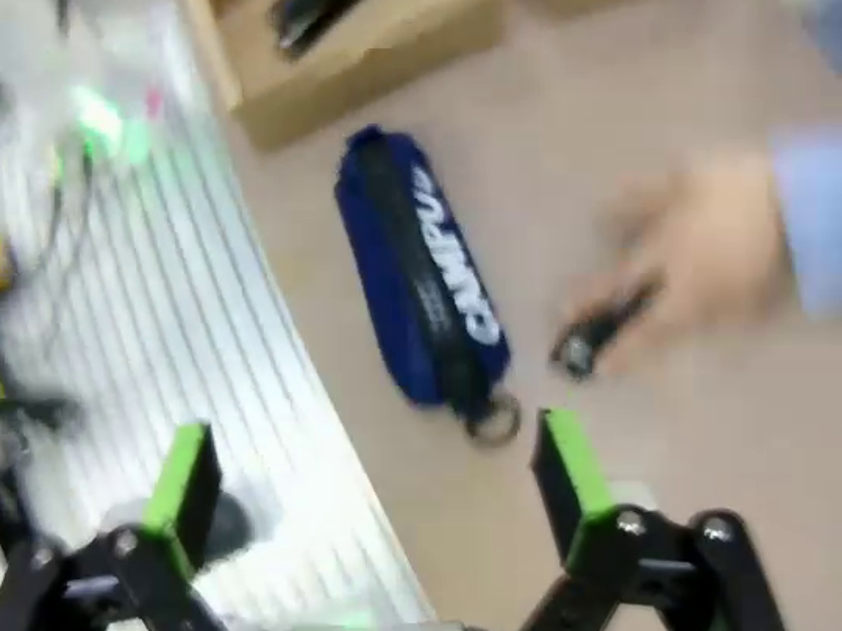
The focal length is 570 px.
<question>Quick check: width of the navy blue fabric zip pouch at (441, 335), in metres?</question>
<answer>The navy blue fabric zip pouch at (441, 335) is roughly 0.089 m across.</answer>
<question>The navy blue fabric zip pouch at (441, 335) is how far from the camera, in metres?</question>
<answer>The navy blue fabric zip pouch at (441, 335) sits 0.368 m from the camera.</answer>
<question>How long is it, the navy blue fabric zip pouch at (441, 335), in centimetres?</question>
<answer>The overall length of the navy blue fabric zip pouch at (441, 335) works out to 25.8 cm.</answer>
